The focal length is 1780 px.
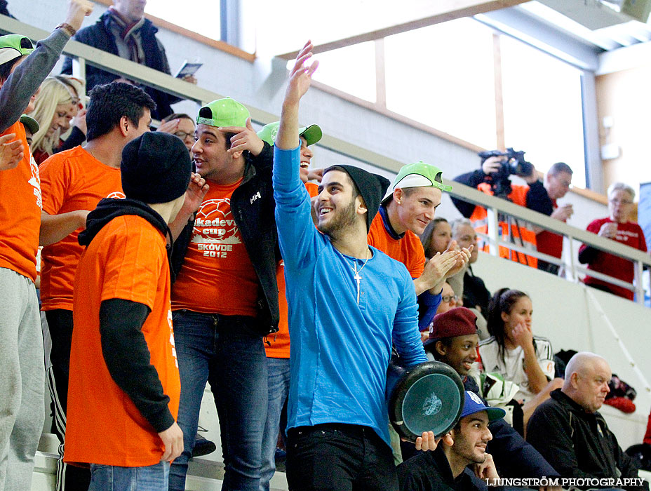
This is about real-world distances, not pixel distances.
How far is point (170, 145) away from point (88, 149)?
177 centimetres

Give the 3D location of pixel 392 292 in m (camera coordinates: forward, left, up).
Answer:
(5.40, -0.20, -0.14)

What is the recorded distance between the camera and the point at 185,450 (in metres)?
5.32

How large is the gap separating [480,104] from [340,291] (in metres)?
17.5

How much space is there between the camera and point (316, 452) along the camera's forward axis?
4738 millimetres

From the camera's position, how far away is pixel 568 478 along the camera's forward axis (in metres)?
8.91

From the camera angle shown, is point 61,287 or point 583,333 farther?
point 583,333

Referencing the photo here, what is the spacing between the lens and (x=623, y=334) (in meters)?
15.2

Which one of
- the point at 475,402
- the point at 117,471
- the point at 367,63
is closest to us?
the point at 117,471

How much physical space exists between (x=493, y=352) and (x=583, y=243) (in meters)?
5.70

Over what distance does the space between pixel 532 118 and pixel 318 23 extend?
9637 millimetres

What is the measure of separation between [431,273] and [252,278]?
3.20ft

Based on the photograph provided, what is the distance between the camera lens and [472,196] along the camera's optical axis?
13.5 metres

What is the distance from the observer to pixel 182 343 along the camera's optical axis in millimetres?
5434

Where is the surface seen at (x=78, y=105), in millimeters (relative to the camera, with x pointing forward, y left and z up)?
(8461, 1174, 664)

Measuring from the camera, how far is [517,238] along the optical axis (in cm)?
1479

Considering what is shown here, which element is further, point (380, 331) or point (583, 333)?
point (583, 333)

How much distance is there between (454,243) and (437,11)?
705 cm

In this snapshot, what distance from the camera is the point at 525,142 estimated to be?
23.5m

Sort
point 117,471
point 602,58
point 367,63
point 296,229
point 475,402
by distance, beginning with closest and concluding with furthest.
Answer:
point 117,471 < point 296,229 < point 475,402 < point 367,63 < point 602,58

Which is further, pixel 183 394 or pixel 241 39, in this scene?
pixel 241 39

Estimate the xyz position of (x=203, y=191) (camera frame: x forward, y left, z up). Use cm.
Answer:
(546, 38, 16)

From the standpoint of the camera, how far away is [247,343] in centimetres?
557
